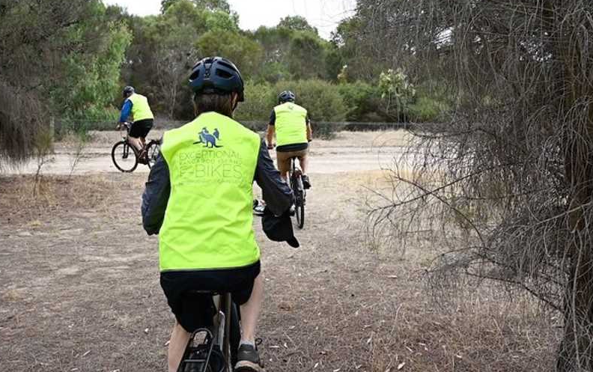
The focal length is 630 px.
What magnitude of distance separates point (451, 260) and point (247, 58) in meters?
33.6

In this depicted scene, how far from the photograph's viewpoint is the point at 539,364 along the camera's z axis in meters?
3.93

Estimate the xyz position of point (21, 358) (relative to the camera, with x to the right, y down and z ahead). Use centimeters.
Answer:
(-198, 124, 457)

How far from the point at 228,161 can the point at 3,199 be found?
10235mm

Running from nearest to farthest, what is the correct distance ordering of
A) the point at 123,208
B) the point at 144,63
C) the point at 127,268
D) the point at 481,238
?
the point at 481,238
the point at 127,268
the point at 123,208
the point at 144,63

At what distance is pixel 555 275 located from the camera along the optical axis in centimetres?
321

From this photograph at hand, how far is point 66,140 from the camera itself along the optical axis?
75.1 feet

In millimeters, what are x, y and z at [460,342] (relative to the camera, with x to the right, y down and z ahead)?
(1184, 1128, 4563)

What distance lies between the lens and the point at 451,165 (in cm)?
368

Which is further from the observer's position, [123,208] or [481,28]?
[123,208]

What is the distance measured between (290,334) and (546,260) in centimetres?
239

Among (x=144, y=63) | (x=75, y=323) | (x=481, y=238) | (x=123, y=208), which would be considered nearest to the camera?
(x=481, y=238)

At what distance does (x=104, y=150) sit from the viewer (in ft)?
75.4

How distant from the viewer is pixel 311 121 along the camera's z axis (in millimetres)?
30207

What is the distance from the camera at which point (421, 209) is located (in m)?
3.78

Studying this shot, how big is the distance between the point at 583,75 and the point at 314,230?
6.53 m

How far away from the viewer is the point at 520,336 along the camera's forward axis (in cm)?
456

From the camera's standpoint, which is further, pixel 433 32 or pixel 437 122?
pixel 437 122

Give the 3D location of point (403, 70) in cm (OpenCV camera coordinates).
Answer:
(58, -62, 340)

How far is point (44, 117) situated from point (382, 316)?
9.58 m

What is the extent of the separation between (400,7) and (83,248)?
619 centimetres

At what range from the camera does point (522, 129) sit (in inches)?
124

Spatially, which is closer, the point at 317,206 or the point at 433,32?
the point at 433,32
